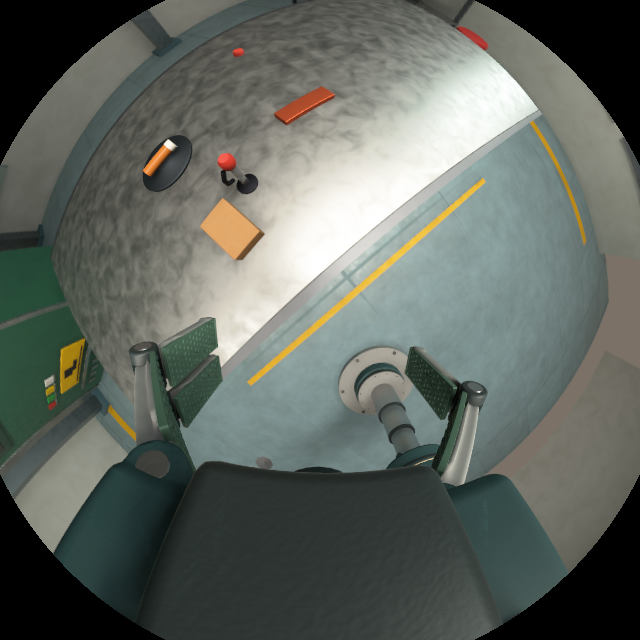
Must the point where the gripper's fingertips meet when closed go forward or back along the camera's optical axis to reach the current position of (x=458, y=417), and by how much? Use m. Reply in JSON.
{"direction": "back", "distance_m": 0.092}

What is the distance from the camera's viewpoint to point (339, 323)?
1345 millimetres

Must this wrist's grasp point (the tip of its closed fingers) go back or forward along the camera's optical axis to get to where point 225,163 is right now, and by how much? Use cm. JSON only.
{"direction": "forward", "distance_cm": 9.8}

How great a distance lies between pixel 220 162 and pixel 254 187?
14.0cm

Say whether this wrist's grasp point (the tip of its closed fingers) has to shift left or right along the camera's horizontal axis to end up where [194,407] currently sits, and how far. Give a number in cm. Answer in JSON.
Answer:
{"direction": "left", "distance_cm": 8.3}

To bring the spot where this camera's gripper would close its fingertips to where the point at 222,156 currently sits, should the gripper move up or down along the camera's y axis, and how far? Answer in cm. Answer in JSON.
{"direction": "up", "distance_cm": 31.0}

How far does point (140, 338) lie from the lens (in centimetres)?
49.8

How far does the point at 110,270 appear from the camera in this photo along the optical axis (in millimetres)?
440

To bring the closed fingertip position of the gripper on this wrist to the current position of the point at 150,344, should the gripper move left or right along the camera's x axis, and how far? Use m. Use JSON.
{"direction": "left", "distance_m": 0.093}

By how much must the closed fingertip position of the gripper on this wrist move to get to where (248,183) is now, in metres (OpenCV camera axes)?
(-0.154, -0.336, 0.219)

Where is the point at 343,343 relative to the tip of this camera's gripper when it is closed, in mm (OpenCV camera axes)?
(158, 121, 1207)

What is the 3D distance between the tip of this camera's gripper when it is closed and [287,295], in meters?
0.32

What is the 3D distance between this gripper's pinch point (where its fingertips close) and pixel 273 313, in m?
0.33

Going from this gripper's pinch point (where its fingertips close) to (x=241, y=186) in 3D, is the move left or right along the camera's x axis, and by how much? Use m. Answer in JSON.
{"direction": "left", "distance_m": 0.173}

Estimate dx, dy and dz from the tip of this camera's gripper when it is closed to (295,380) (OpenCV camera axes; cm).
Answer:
(-16.5, 39.1, 127.4)

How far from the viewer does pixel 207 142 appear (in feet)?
1.20

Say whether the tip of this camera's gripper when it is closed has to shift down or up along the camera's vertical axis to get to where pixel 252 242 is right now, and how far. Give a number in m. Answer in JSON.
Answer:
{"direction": "up", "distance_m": 0.192}

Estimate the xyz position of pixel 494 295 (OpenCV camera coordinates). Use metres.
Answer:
(1.390, -0.195, 1.302)
